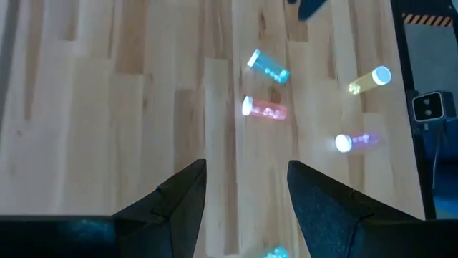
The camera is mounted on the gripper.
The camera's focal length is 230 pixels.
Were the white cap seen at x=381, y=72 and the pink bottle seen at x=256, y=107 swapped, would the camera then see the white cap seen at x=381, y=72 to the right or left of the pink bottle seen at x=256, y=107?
Left.

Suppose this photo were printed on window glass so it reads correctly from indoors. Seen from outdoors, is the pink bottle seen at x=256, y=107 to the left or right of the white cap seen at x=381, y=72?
Right.

